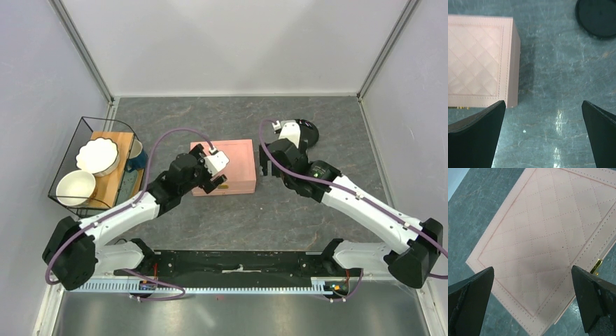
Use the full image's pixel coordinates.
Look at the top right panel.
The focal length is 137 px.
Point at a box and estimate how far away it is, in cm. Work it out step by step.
Position in the image: (471, 59)
Endpoints: (476, 16), (476, 107)
Size in the image = 107 - 16 = 91 px
Real size: about 17.1 cm
Depth = focal length * real size / size in the image = 137 * 17.1 / 91 = 25.7 cm
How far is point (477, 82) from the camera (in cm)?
24.5
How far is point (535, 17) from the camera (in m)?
0.37
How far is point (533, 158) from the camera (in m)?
0.33
